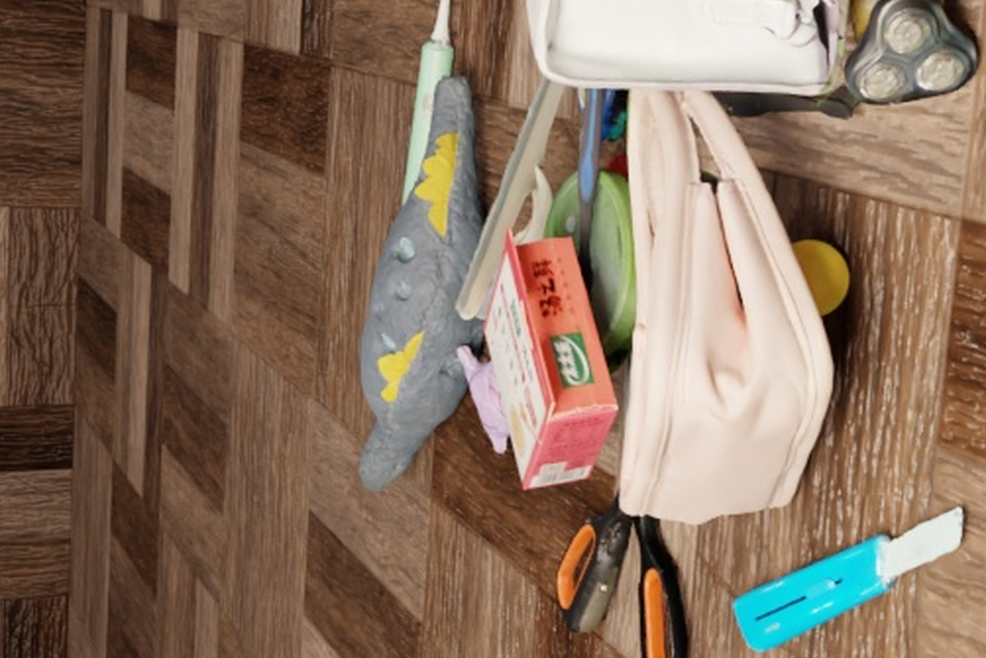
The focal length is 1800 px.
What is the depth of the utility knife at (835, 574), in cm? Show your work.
Edge pixels: (739, 629), (965, 516)
True size across the view ~ 12.9 cm
Size in pixels = sqrt((965 - 739)**2 + (629 - 516)**2) = 253 px
Depth = focal length * true size / size in pixels = 1800 * 12.9 / 253 = 91.8 cm
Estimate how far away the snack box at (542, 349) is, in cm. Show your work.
Edge pixels: (514, 240), (576, 482)
True size across the view ~ 14.4 cm
Size in pixels = sqrt((576 - 514)**2 + (482 - 240)**2) = 250 px
Depth = focal length * true size / size in pixels = 1800 * 14.4 / 250 = 103.7 cm
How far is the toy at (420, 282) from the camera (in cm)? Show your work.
Edge pixels: (455, 74), (381, 490)
True size across the view ~ 32.3 cm
Size in pixels = sqrt((455 - 381)**2 + (490 - 74)**2) = 423 px
Depth = focal length * true size / size in pixels = 1800 * 32.3 / 423 = 137.4 cm
